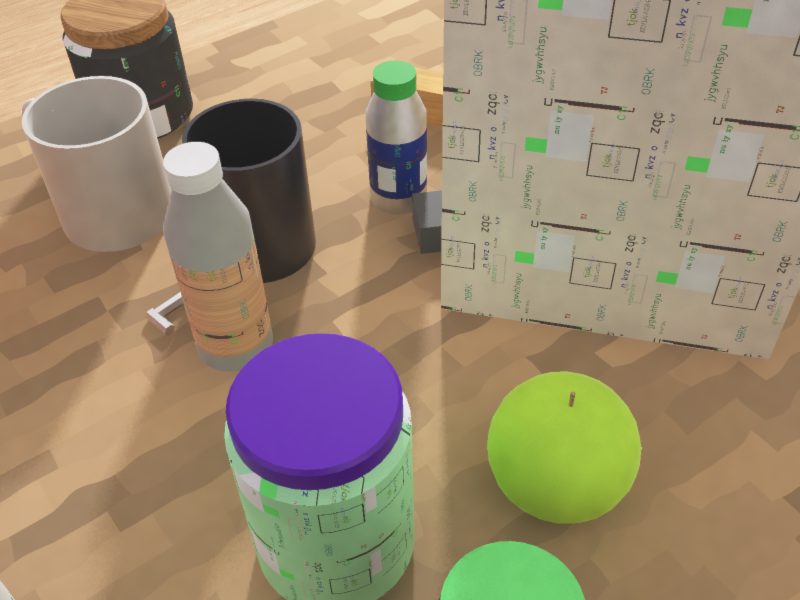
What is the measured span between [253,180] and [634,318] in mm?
259

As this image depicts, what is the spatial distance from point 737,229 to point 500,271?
0.14 metres

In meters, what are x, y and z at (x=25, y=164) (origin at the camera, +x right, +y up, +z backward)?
(-0.306, 0.111, -0.746)

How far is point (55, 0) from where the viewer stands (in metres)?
2.63

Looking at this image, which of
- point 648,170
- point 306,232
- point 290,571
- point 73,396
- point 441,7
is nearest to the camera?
point 290,571

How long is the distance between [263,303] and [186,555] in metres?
0.16

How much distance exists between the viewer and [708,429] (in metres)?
0.55

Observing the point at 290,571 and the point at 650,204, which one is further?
the point at 650,204

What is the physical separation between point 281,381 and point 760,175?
0.28m

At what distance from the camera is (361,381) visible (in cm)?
41.5

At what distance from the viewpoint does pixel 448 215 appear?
560mm

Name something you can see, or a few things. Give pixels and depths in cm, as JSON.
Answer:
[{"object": "jar", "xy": [324, 467], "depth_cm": 38.5}]

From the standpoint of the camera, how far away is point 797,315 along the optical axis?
612 millimetres

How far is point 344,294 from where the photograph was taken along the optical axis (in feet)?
2.09

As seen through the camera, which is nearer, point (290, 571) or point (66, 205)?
point (290, 571)

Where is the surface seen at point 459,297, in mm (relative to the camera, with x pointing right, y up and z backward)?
(40, 2, -611)

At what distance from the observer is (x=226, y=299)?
0.54 m

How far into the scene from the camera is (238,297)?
54.7 cm
